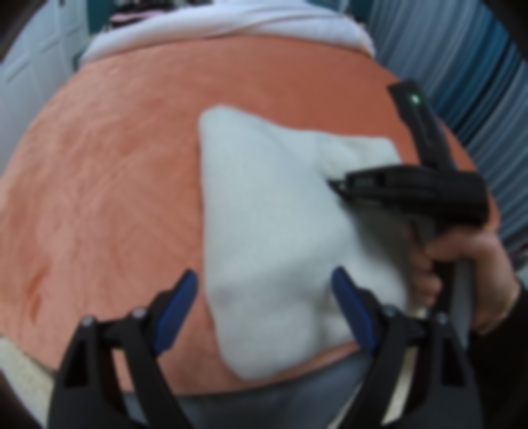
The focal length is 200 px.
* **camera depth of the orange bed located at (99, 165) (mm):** 223
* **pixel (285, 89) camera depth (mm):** 395
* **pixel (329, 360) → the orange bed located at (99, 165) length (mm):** 393
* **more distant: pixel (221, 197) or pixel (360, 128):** pixel (360, 128)
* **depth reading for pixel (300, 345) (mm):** 142
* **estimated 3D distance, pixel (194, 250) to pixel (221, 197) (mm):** 60
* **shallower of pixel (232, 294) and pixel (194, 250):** pixel (232, 294)
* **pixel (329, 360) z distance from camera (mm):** 171
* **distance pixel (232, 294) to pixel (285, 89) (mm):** 432
